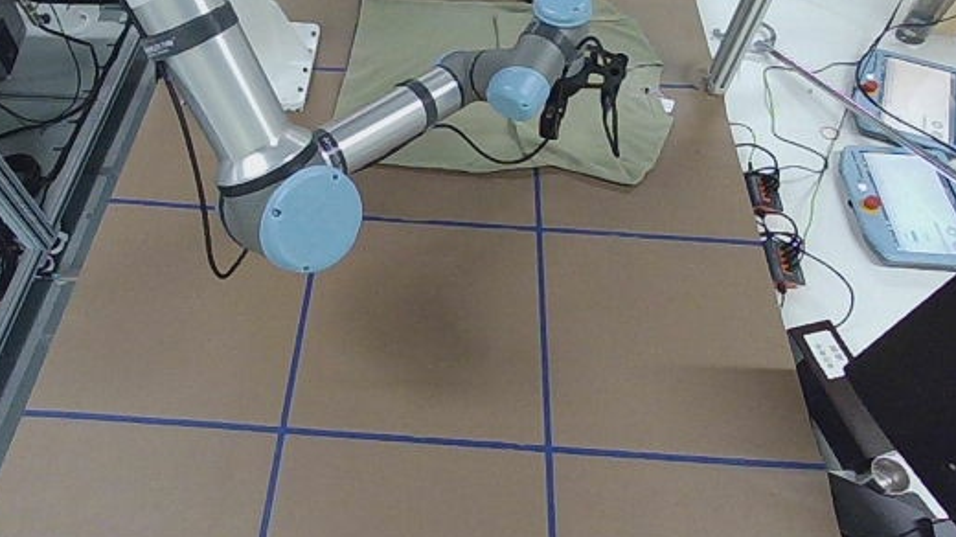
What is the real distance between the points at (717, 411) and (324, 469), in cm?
60.0
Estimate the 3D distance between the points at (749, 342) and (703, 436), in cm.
19.1
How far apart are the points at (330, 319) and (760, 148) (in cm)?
100.2
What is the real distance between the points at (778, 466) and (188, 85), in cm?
94.4
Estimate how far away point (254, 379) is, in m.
1.066
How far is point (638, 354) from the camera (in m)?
1.091
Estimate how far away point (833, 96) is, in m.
1.569
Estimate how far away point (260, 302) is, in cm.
114.9
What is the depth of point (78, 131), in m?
2.326
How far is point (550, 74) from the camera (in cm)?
91.1
